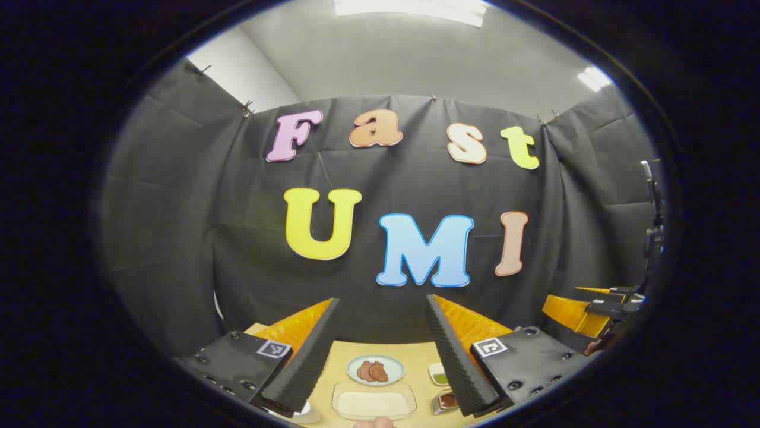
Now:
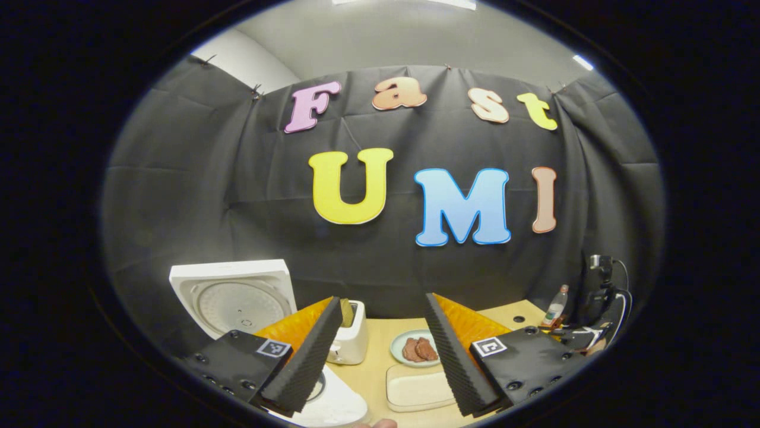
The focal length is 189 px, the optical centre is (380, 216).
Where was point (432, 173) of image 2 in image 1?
[396, 219]
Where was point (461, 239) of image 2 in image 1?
[419, 281]
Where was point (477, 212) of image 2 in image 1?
[437, 257]
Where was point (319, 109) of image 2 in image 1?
[299, 140]
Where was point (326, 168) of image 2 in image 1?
[299, 204]
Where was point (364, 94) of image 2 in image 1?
[344, 127]
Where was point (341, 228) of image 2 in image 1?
[310, 261]
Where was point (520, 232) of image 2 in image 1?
[481, 275]
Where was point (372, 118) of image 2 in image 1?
[347, 155]
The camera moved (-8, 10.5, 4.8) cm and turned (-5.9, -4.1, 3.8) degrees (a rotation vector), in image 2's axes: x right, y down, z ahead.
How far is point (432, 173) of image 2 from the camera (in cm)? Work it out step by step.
Match in image 1: (396, 219)
Lens distortion: too large to triangulate
Estimated depth ~ 67.7 cm
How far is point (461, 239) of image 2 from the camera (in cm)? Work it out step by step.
Match in image 1: (419, 281)
Lens distortion: too large to triangulate
Estimated depth ~ 65.3 cm
